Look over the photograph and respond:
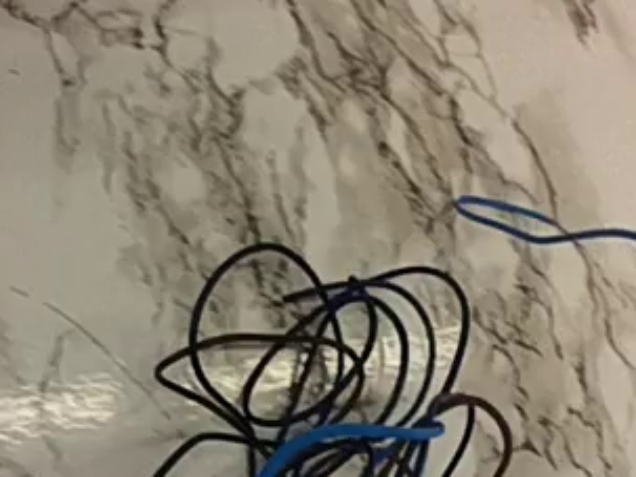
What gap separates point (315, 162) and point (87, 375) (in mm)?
85

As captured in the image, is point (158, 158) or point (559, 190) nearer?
point (158, 158)

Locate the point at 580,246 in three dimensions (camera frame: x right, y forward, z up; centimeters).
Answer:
(8.2, 21.8, -0.2)

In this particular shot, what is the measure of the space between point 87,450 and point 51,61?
0.108 meters

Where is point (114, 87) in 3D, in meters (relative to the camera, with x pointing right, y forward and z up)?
(-0.056, 0.195, 0.043)

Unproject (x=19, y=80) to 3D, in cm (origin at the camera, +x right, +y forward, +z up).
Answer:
(-8.3, 18.9, 4.5)

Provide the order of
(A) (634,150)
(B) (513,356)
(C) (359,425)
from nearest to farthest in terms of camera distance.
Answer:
(C) (359,425) → (B) (513,356) → (A) (634,150)

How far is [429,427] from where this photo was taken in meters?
0.192

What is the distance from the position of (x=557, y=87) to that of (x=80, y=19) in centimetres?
15.1

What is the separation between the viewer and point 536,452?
0.658 feet

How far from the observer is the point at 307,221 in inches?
7.83

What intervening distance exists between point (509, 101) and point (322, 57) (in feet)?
0.201

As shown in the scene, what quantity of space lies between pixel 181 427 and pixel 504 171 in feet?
0.397

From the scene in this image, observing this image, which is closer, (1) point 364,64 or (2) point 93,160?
(2) point 93,160

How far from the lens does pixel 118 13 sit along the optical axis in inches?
7.86

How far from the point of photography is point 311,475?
0.183 meters

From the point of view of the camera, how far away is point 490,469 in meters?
0.196

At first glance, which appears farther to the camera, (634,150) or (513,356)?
(634,150)

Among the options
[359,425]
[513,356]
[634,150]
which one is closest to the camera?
[359,425]

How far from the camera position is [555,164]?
222 millimetres

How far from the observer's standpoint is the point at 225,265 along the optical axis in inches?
7.52

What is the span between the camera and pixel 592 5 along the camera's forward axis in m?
0.241

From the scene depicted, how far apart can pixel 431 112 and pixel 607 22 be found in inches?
3.38
